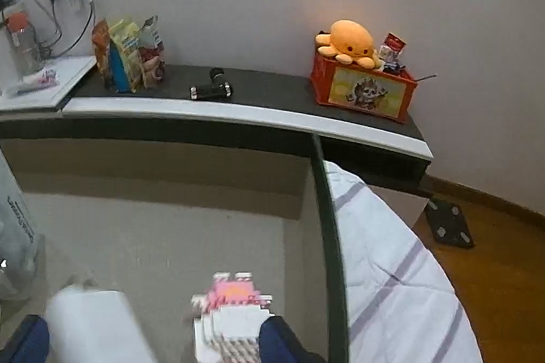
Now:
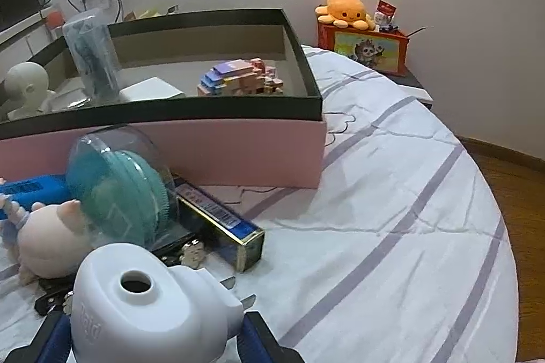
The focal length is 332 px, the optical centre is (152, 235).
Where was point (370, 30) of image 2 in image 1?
[375, 69]
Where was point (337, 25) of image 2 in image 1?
[339, 60]
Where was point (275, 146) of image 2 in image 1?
out of view
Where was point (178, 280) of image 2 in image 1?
out of view
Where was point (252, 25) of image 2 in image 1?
[259, 152]
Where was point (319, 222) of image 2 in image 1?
out of view
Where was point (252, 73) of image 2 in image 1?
out of view
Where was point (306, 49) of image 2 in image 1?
[330, 179]
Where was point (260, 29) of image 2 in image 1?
[271, 161]
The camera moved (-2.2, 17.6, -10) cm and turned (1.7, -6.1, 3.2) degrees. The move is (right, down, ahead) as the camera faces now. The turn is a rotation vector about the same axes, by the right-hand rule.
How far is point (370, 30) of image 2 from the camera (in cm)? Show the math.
Same point in image 1: (375, 69)
Lens distortion: too large to triangulate
Depth by eye ≈ 76.2 cm
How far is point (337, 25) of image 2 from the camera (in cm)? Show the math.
Same point in image 1: (339, 60)
Lens distortion: too large to triangulate
Depth by eye ≈ 78.4 cm
